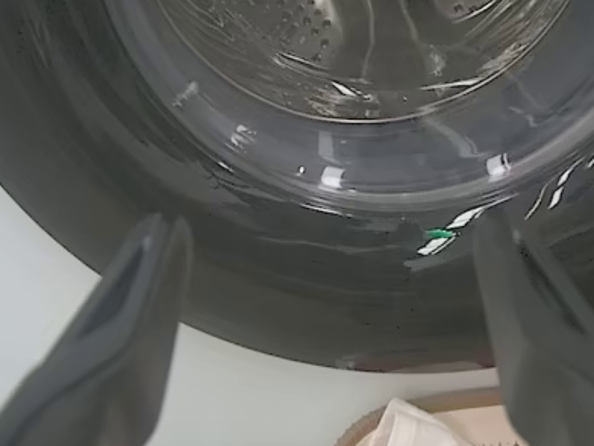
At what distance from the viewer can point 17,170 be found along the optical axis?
41.3cm

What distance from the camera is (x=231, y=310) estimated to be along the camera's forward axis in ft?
1.49

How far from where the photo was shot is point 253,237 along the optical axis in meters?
0.44

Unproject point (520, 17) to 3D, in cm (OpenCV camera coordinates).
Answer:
(13.2, -12.0, 41.5)

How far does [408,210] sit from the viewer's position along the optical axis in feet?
1.47

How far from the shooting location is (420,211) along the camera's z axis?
0.45 meters

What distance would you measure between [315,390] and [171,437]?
0.396 feet

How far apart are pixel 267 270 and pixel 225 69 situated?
4.85 inches

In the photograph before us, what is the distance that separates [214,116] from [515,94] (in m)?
0.18

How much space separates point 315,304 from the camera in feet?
1.49

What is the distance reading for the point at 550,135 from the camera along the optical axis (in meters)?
0.43

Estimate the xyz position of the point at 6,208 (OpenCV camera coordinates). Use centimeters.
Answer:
(-17.9, -1.0, 47.0)

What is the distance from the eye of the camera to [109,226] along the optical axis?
433 mm

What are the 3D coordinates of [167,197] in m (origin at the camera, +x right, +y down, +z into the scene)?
(-0.073, -0.015, 0.429)

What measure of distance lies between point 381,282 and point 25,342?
0.856 ft

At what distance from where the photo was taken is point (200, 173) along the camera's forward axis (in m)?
0.43
